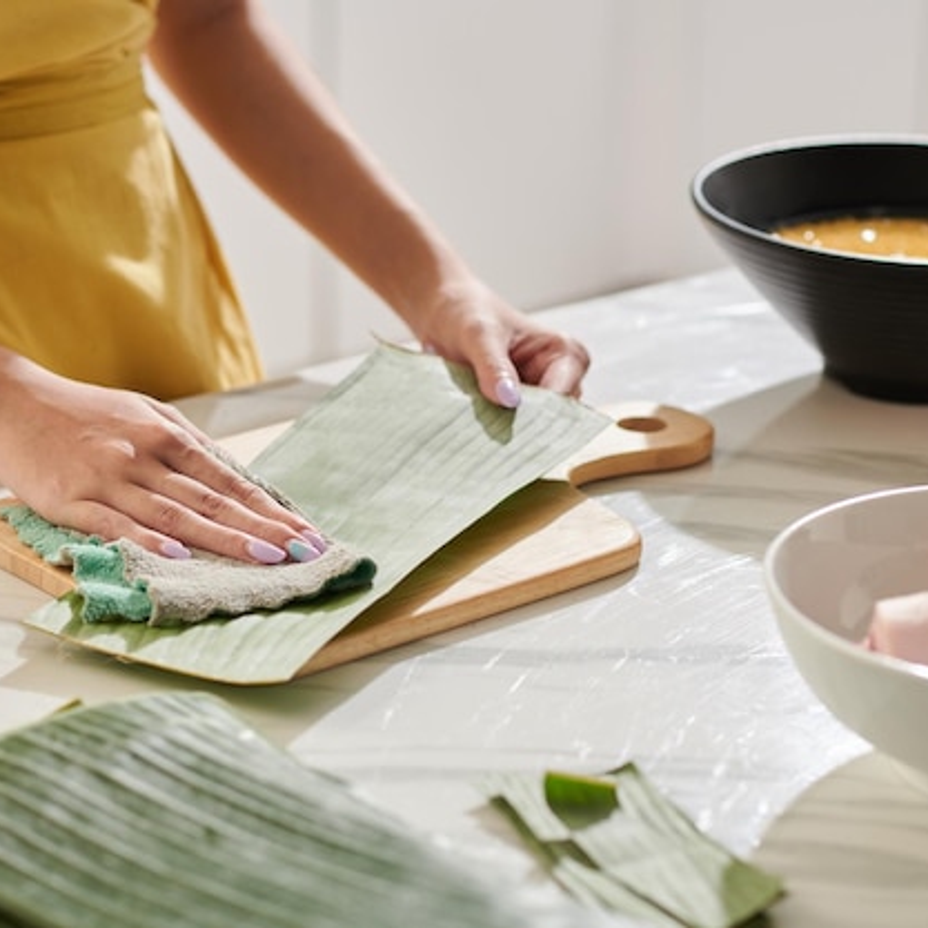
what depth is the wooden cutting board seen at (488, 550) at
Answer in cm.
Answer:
133.7 centimetres.
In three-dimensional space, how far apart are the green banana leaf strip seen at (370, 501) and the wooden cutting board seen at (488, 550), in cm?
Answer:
6.4 centimetres.
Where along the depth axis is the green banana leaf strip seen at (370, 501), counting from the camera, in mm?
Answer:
1368 millimetres.
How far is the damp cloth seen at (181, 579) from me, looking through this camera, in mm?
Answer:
1270 millimetres.
